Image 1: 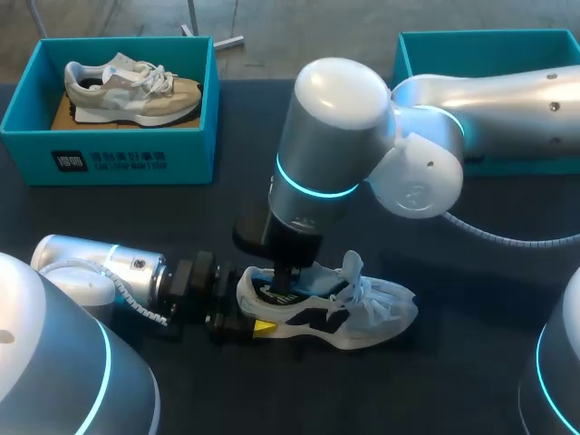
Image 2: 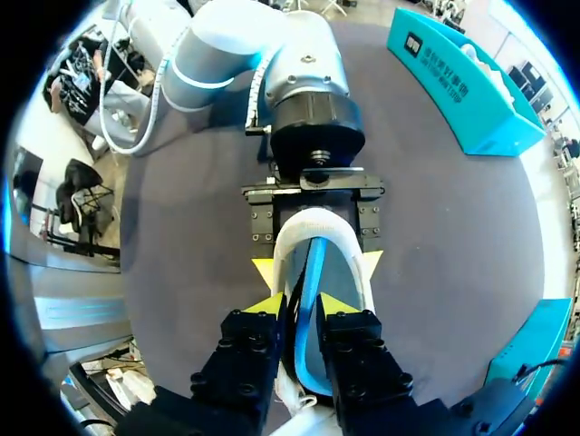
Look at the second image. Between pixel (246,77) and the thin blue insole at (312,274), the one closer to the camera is the thin blue insole at (312,274).
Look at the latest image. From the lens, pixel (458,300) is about 7 inches away.
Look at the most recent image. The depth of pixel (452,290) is 8 inches.
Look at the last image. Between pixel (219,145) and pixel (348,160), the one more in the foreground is pixel (348,160).
